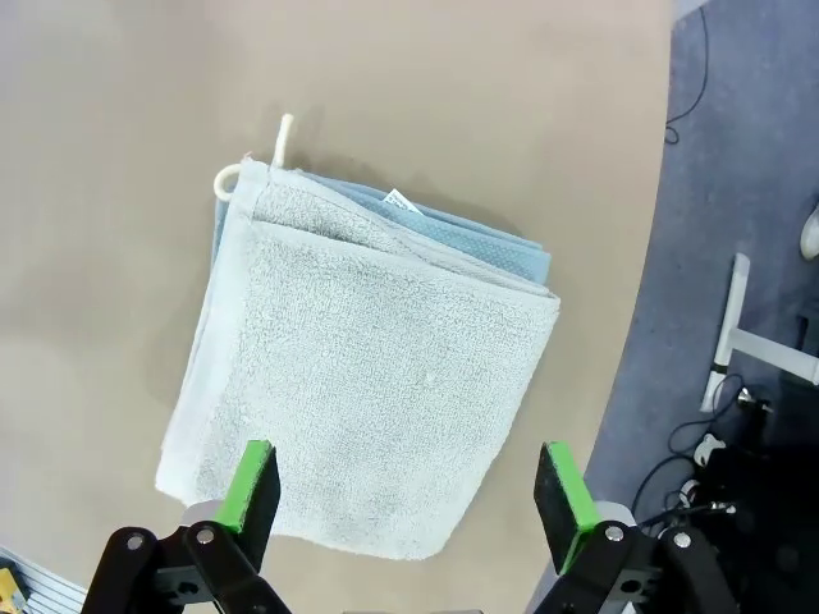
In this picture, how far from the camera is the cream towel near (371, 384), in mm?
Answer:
The camera sees the cream towel near (371, 384) at a depth of 235 mm.
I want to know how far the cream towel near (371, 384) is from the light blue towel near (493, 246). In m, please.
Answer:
A straight line from the cream towel near (371, 384) to the light blue towel near (493, 246) would be 0.093 m long.
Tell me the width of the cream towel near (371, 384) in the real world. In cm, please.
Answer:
The breadth of the cream towel near (371, 384) is about 17.5 cm.
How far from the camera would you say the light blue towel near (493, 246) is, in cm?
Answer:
The camera is separated from the light blue towel near (493, 246) by 22.9 cm.
